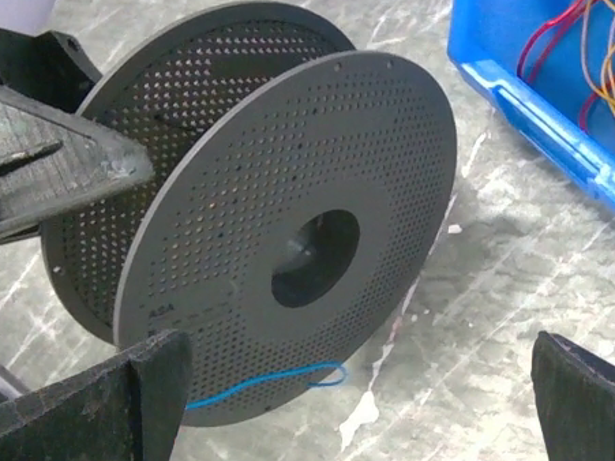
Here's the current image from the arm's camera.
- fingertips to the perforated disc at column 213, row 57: 16 cm.
